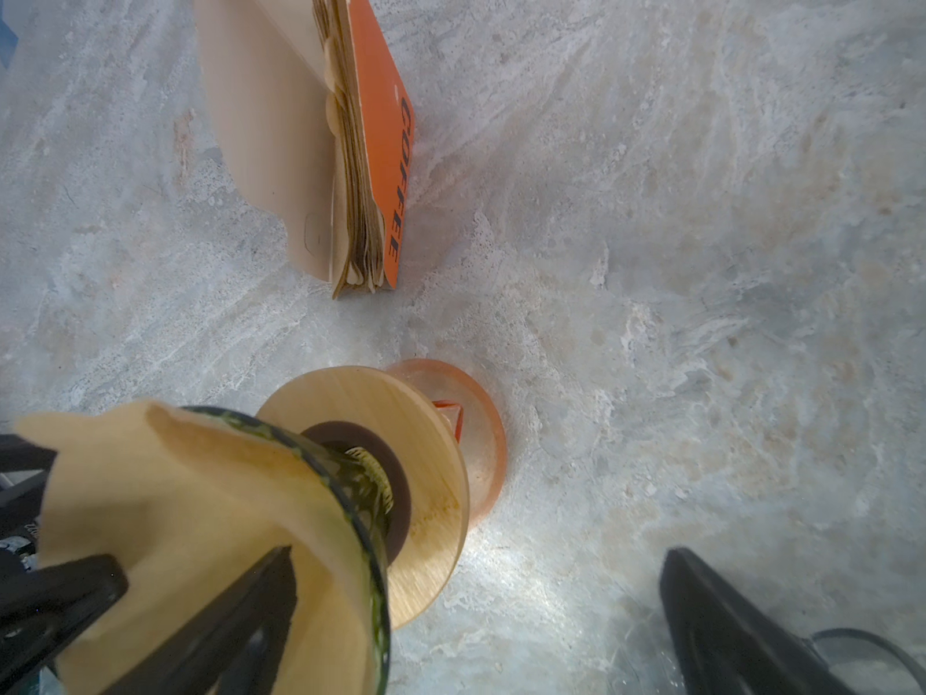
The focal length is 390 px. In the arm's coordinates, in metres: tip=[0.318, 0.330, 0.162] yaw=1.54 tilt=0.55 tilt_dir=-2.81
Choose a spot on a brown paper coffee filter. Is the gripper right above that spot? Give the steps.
Brown paper coffee filter: at (129, 503)
Spot straight below the gripper: (526, 445)
Gap right in the image ≈ -0.090 m
Gap up in the image ≈ 0.012 m (measured in the arm's xy plane; from this camera angle, the point appears below the landing spot)
Image right, in the arm's axes = (cos(yaw), sin(yaw)) = (cos(1.54), sin(1.54)) = (0.031, 1.000)
Image up, in the arm's axes = (-sin(yaw), cos(yaw)) = (-1.000, 0.031)
Move = gap right * image right + gap up * image up = -0.090 * (0.031, 1.000) + 0.012 * (-1.000, 0.031) = (-0.015, -0.090) m
Target = tip + move = (0.318, 0.330) + (-0.015, -0.090) = (0.303, 0.240) m
Distance to move = sqrt((-0.015)^2 + (-0.090)^2) = 0.091 m
Lined up (within 0.02 m)? 0.091 >= 0.02, so no
